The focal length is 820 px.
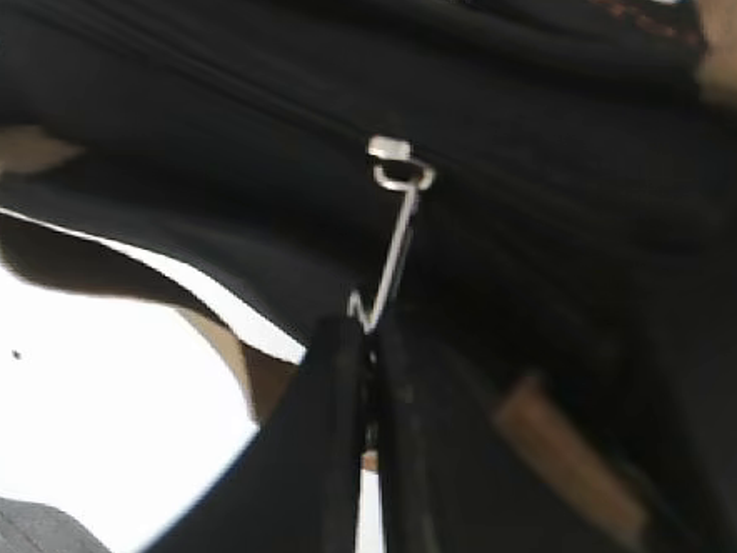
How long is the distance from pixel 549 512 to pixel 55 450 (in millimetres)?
368

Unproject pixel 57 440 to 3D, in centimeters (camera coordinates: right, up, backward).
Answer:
(-14.6, -7.7, -39.7)

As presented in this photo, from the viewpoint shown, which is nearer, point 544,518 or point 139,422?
point 544,518

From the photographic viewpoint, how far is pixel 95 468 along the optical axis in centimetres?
38.8

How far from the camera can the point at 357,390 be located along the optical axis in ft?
0.319

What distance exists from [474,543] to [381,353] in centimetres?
4.0

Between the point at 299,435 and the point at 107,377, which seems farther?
the point at 107,377

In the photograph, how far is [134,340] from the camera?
14.60 inches

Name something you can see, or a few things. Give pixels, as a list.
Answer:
- slider (394, 160)
- bag (547, 144)

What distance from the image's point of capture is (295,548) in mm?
68

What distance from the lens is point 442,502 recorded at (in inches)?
2.96

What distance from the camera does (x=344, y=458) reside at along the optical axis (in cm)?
8.4

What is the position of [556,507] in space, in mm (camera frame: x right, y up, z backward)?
(17, -20, -75)

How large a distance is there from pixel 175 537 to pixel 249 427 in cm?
28.3

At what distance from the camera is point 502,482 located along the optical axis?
3.09 inches

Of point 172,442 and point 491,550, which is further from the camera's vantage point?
point 172,442

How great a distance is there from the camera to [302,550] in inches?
2.68
